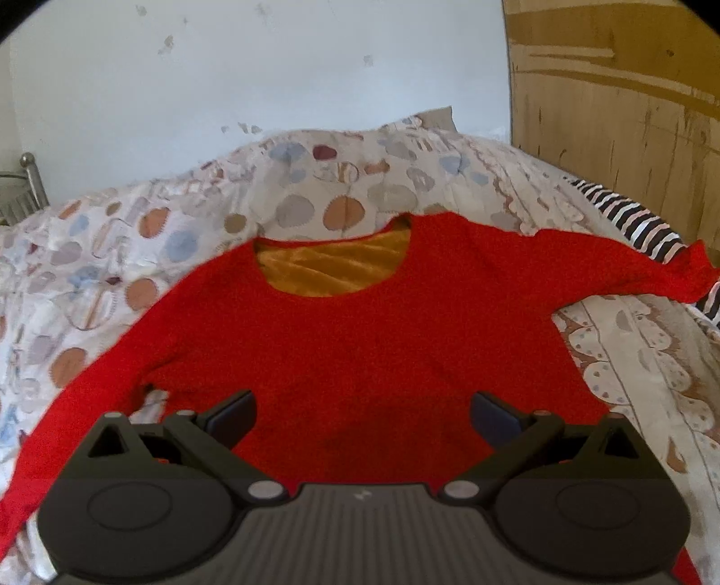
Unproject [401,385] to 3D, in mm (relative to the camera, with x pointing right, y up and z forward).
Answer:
(27, -53, 236)

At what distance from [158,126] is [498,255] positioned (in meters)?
1.438

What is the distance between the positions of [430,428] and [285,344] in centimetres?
14.3

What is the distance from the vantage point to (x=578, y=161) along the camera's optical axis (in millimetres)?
891

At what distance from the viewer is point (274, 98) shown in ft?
3.585

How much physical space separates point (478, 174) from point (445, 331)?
359 millimetres

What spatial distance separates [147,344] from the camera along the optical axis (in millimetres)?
297

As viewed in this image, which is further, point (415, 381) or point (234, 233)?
point (234, 233)

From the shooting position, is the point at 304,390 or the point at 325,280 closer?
the point at 304,390

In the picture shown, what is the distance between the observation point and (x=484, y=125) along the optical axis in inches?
48.92

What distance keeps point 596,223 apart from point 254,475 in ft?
1.820

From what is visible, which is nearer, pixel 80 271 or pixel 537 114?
pixel 80 271

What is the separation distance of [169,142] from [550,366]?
1.518 meters

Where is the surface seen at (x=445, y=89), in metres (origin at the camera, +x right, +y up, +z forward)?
(0.341, 0.932, 1.137)

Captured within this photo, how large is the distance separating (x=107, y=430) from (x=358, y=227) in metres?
0.384

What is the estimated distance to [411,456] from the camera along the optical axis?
0.646 feet

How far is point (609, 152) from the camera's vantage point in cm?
72.7

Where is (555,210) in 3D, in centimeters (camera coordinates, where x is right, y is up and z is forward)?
(29.7, 15.9, 43.9)

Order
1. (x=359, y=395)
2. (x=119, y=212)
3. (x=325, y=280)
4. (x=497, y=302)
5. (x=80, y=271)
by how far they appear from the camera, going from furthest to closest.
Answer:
(x=119, y=212) → (x=80, y=271) → (x=325, y=280) → (x=497, y=302) → (x=359, y=395)

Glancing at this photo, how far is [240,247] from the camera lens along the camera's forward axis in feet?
1.215

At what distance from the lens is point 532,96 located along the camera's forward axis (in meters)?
1.005

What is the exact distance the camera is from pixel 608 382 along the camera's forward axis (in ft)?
0.739

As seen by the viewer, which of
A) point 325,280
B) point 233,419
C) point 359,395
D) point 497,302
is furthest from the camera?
point 325,280
